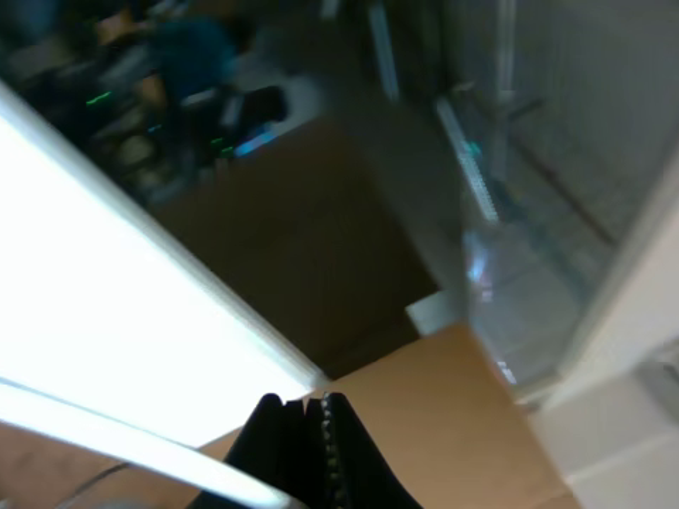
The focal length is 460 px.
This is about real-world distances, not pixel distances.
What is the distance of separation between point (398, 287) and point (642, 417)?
3.013m

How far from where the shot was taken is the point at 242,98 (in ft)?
7.714

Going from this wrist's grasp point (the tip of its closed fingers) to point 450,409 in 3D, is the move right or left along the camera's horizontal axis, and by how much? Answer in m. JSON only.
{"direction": "right", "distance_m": 0.259}

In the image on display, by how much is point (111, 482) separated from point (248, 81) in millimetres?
2400

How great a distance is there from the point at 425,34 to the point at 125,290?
101.06 inches

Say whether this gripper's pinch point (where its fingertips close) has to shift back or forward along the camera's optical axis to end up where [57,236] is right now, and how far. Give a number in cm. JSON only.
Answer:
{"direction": "forward", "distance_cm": 38.0}

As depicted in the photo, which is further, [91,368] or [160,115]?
[160,115]

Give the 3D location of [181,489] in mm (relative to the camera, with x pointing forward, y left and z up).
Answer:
(1028, 364, -543)

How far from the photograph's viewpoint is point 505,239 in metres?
2.825

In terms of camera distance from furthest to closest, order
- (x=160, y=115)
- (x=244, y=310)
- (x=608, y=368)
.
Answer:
(x=608, y=368) > (x=160, y=115) > (x=244, y=310)

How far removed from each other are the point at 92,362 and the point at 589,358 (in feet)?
7.284

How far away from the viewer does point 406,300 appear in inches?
48.68

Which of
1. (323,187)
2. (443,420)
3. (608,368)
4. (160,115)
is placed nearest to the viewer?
(443,420)

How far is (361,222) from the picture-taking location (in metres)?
1.371

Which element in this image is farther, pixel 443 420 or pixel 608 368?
pixel 608 368

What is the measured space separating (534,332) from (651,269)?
67.17 inches

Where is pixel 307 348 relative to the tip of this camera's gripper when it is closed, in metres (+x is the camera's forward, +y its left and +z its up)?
(1.155, 0.080, -0.222)

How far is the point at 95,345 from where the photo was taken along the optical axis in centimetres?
65.0

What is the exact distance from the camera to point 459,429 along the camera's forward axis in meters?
1.042

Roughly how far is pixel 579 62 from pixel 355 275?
1.121 m

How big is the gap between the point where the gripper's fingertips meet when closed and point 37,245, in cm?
49.5

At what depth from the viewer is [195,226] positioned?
1565 millimetres

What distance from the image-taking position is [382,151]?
2.851 meters

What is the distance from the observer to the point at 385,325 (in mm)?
1222

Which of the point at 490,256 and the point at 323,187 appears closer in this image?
the point at 323,187

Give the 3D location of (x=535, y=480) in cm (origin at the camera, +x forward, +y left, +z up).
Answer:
(95.5, -39.5, -45.7)

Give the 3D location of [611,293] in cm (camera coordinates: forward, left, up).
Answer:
(157.0, -89.0, -12.8)
